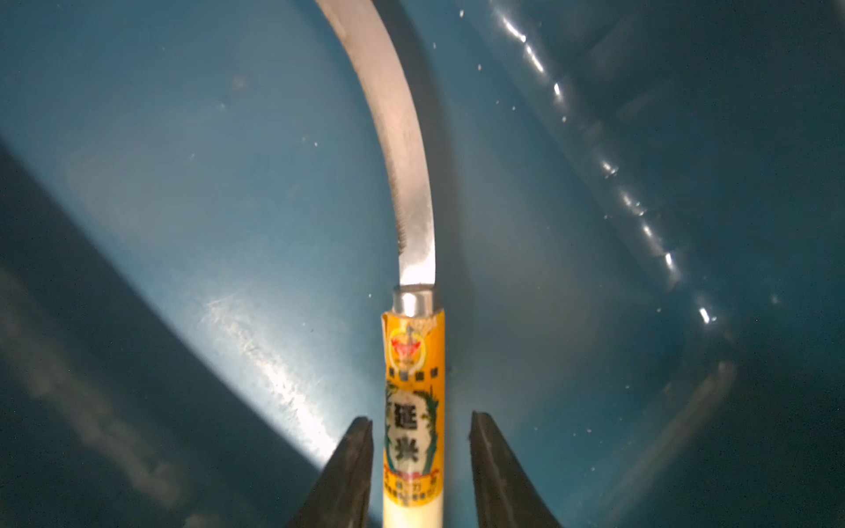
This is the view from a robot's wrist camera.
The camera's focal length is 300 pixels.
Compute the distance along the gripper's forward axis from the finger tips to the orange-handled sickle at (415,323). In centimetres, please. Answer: 2.0 centimetres.
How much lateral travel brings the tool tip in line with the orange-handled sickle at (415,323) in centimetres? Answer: Left 0.3 centimetres.
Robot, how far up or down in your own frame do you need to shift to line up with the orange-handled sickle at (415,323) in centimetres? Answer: Up 2.5 centimetres.
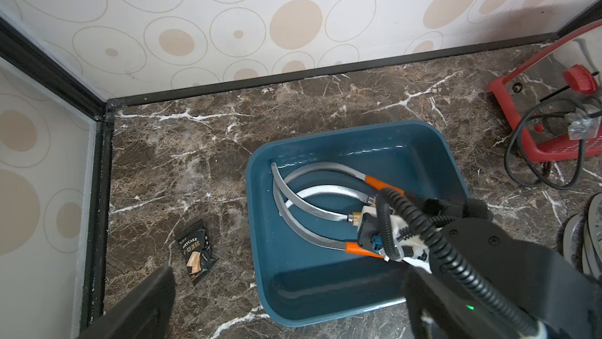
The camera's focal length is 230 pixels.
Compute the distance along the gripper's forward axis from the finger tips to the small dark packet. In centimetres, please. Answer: 21.0 centimetres.
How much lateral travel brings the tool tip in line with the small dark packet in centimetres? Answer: Left 15.5 centimetres.
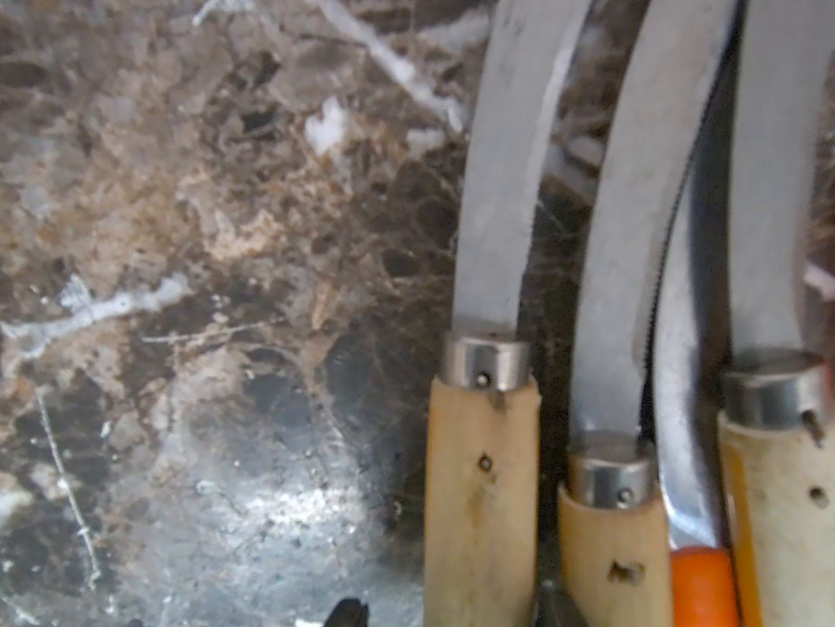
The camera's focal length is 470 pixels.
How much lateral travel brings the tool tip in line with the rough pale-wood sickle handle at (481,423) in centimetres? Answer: Right 0.4 centimetres.
